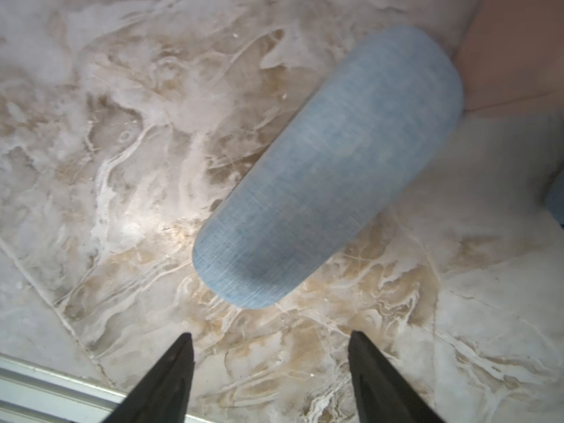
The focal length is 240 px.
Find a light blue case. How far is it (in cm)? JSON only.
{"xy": [373, 127], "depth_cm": 11.0}
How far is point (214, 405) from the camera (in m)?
0.187
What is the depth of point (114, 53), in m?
0.135
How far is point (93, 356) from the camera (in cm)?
17.8
